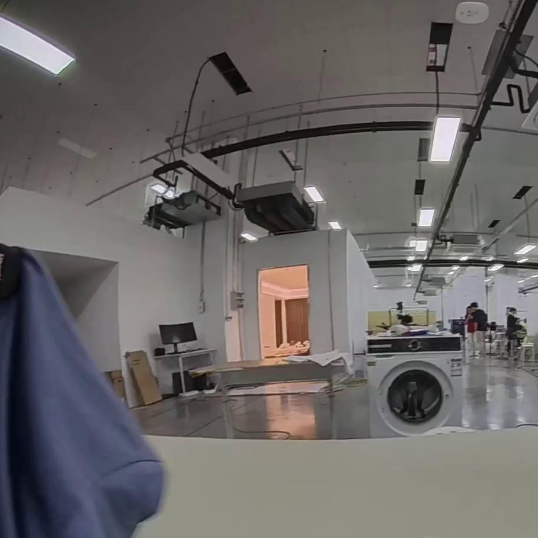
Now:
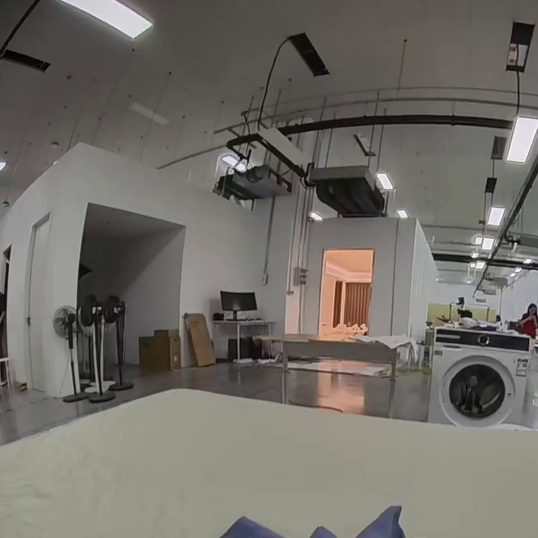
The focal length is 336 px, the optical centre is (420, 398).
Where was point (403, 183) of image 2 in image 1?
[332, 194]
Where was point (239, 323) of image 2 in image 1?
[180, 356]
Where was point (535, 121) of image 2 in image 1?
[455, 119]
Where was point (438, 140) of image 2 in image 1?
[363, 148]
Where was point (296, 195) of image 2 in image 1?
[226, 218]
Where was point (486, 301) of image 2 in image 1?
[427, 302]
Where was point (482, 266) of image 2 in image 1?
[418, 269]
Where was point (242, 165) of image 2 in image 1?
[170, 193]
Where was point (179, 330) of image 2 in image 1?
[122, 370]
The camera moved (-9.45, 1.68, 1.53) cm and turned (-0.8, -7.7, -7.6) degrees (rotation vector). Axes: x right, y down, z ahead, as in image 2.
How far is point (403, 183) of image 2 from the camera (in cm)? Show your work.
Same point in image 1: (332, 194)
Lens distortion: too large to triangulate
Depth ≈ 794.1 cm
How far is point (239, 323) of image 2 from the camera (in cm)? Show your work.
Same point in image 1: (180, 356)
Lens distortion: too large to triangulate
Depth ≈ 532.8 cm
